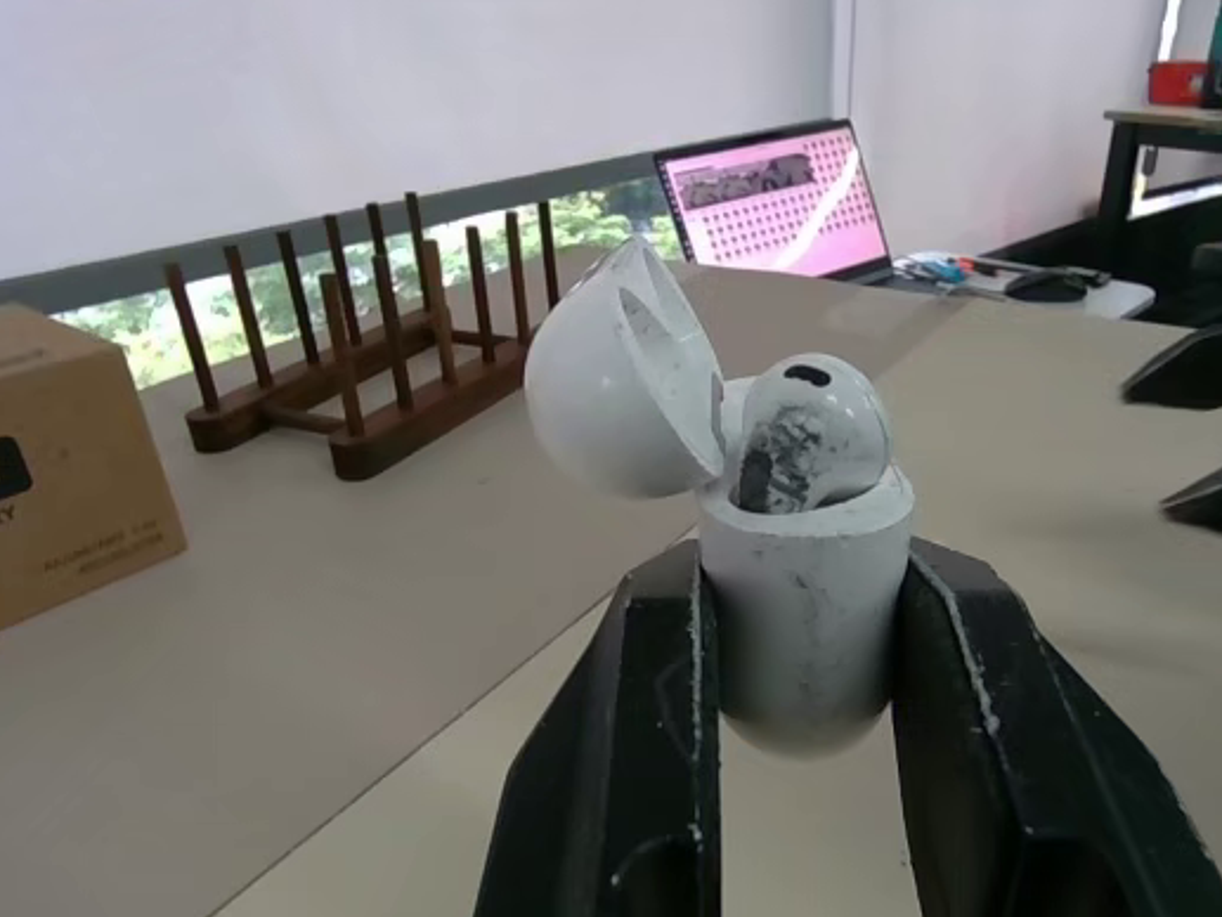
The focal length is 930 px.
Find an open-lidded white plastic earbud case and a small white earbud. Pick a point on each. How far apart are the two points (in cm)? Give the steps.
Open-lidded white plastic earbud case: at (637, 412), depth ≈ 8.0 cm
Small white earbud: at (814, 419), depth ≈ 8.4 cm
Offset in the image plane ≈ 1.6 cm
Depth offset = 8.4 - 8.0 = 0.4 cm
Straight-line distance = √(offset in the image plane² + depth offset²) = √(1.6² + 0.4²) = 1.6 cm
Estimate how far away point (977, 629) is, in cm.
7.6
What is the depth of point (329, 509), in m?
0.41
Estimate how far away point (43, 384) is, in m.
0.33
